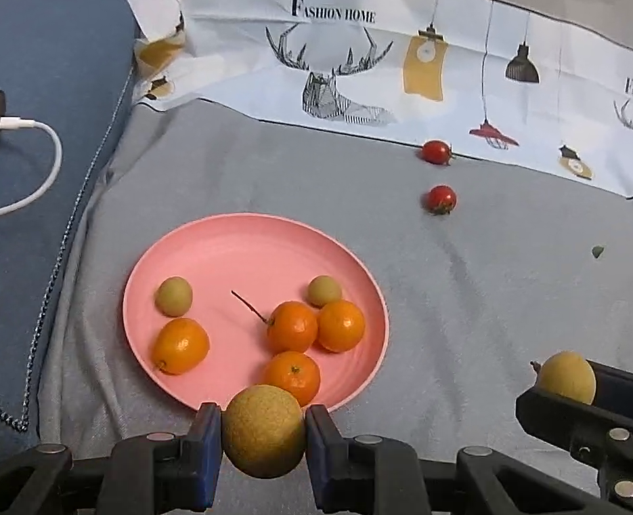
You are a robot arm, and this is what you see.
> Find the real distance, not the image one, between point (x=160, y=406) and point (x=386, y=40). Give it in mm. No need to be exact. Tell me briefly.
The distance is about 599mm.
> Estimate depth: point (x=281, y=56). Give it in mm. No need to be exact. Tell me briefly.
694mm or so.
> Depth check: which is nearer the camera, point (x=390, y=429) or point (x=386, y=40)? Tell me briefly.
Point (x=390, y=429).
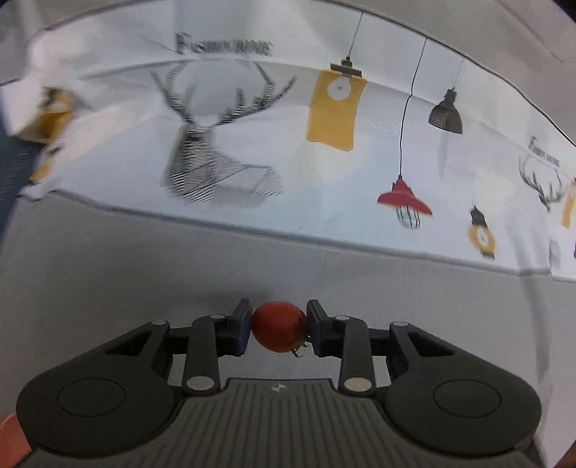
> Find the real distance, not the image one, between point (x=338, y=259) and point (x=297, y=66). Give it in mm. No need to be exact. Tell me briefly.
The distance is about 220mm.
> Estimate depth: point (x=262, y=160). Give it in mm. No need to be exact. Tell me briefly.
286mm or so.
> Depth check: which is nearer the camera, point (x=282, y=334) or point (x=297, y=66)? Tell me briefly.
Point (x=282, y=334).
